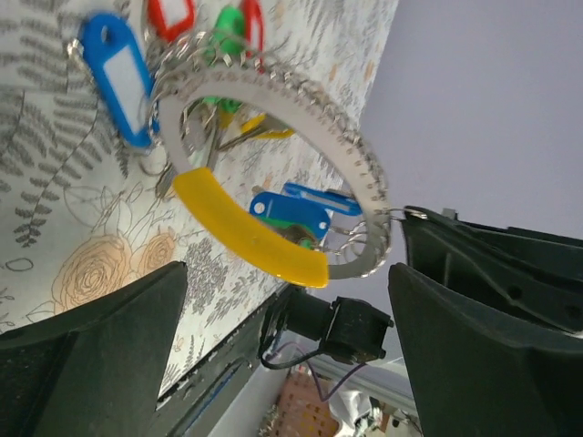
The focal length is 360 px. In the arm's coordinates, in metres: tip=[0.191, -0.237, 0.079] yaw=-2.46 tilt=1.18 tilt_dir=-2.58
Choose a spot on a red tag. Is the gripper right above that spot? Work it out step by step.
Red tag: at (173, 17)
Going straight down, the gripper lands at: (269, 261)
Error right in the image ≈ 0.051 m (measured parallel to the ground, though from here the point appears left of the landing spot)
Error up in the image ≈ 0.066 m
Image right, in the arm's axes = (cos(yaw), sin(yaw)) = (cos(-2.46), sin(-2.46)) = (-0.777, -0.630)
Image up, in the arm's axes = (-sin(yaw), cos(yaw)) = (0.630, -0.777)
Move = error right · image right + error up · image up = 0.051 · (-0.777, -0.630) + 0.066 · (0.630, -0.777) = (0.002, -0.083) m
Goal = tip + move = (0.191, -0.237) + (0.002, -0.083) = (0.193, -0.320) m
Length of the move = √(0.002² + (-0.083)²) = 0.083 m
Lined up (within 0.02 m)? 0.083 ≥ 0.02, so no
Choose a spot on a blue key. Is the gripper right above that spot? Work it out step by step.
Blue key: at (270, 207)
Going straight down, the gripper lands at: (269, 261)
Error right in the image ≈ 0.045 m
Error up in the image ≈ -0.030 m (measured parallel to the ground, though from here the point appears above the landing spot)
Image right, in the arm's axes = (cos(yaw), sin(yaw)) = (cos(-2.46), sin(-2.46)) = (-0.777, -0.630)
Image up, in the arm's axes = (-sin(yaw), cos(yaw)) = (0.630, -0.777)
Move = error right · image right + error up · image up = 0.045 · (-0.777, -0.630) + (-0.030) · (0.630, -0.777) = (-0.054, -0.005) m
Goal = tip + move = (0.191, -0.237) + (-0.054, -0.005) = (0.137, -0.242) m
Length of the move = √((-0.054)² + (-0.005)²) = 0.054 m
Lined up (within 0.02 m)? 0.054 ≥ 0.02, so no
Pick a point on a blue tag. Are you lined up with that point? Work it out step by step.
Blue tag: at (112, 55)
Going straight down, the gripper lands at: (269, 261)
Error right in the image ≈ 0.018 m (measured parallel to the ground, though from here the point appears left of the landing spot)
Error up in the image ≈ 0.069 m
Image right, in the arm's axes = (cos(yaw), sin(yaw)) = (cos(-2.46), sin(-2.46)) = (-0.777, -0.630)
Image up, in the arm's axes = (-sin(yaw), cos(yaw)) = (0.630, -0.777)
Move = error right · image right + error up · image up = 0.018 · (-0.777, -0.630) + 0.069 · (0.630, -0.777) = (0.029, -0.065) m
Goal = tip + move = (0.191, -0.237) + (0.029, -0.065) = (0.220, -0.302) m
Length of the move = √(0.029² + (-0.065)²) = 0.071 m
Lined up (within 0.02 m)? 0.071 ≥ 0.02, so no
